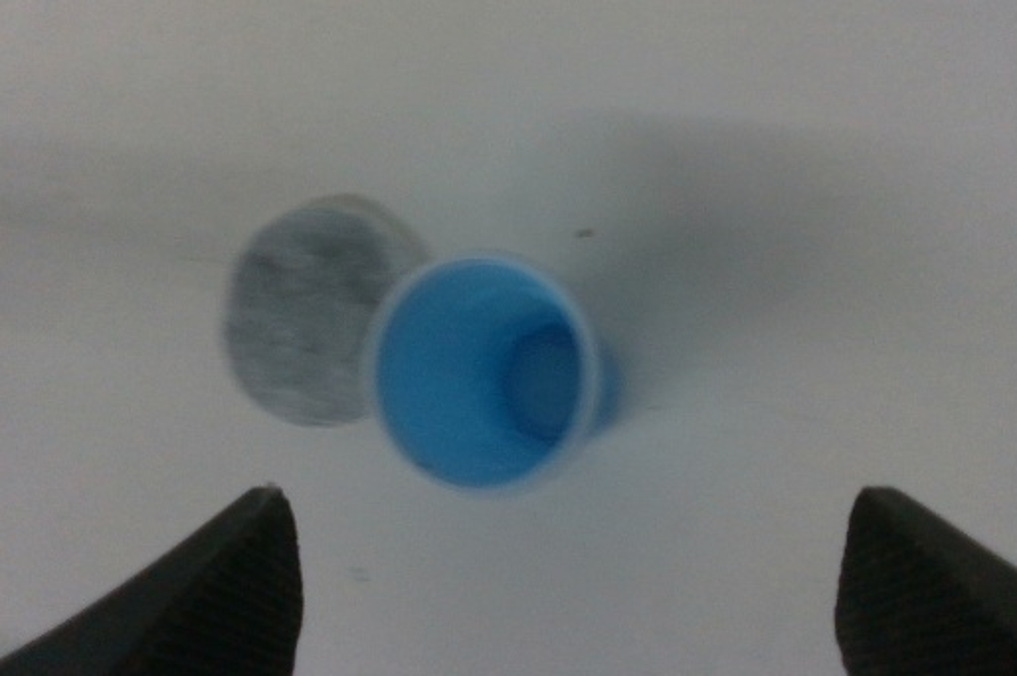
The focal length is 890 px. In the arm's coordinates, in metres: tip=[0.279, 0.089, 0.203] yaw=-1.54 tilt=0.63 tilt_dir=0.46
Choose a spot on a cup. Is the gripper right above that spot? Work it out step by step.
Cup: at (489, 376)
Going straight down, the gripper lands at: (711, 537)
Error right in the picture: about -0.072 m
Error up in the picture: about 0.054 m
Picture right, in the arm's axes = (cos(yaw), sin(yaw)) = (cos(-1.54), sin(-1.54)) = (0.031, -1.000)
Picture up, in the arm's axes = (-sin(yaw), cos(yaw)) = (1.000, 0.031)
Move = error right * picture right + error up * picture up = -0.072 * (0.031, -1.000) + 0.054 * (1.000, 0.031) = (0.052, 0.074) m
Goal = tip + move = (0.279, 0.089) + (0.052, 0.074) = (0.331, 0.163) m
Length of the move = sqrt(0.052^2 + 0.074^2) = 0.090 m
Lined up (within 0.02 m)? 0.090 >= 0.02, so no
